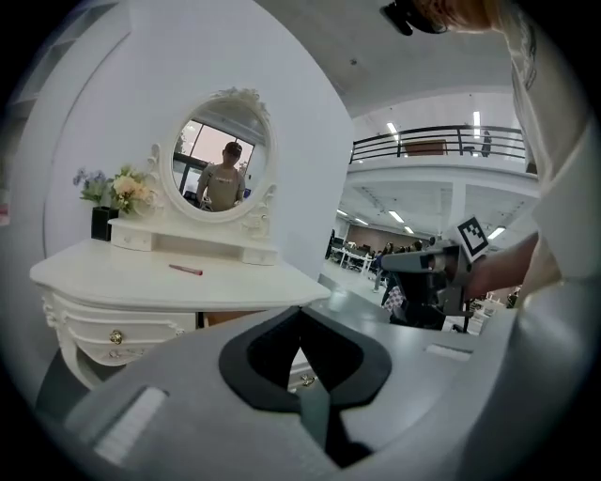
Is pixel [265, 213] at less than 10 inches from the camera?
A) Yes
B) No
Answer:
B
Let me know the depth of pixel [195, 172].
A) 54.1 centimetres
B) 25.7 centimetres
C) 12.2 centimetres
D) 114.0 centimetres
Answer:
A
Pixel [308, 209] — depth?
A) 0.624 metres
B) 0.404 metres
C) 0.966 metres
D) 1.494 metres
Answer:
C
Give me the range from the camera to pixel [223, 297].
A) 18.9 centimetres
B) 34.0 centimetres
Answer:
B
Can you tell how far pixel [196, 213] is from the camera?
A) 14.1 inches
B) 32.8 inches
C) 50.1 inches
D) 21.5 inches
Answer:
D
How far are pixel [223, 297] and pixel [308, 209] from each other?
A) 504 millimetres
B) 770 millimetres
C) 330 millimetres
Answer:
B
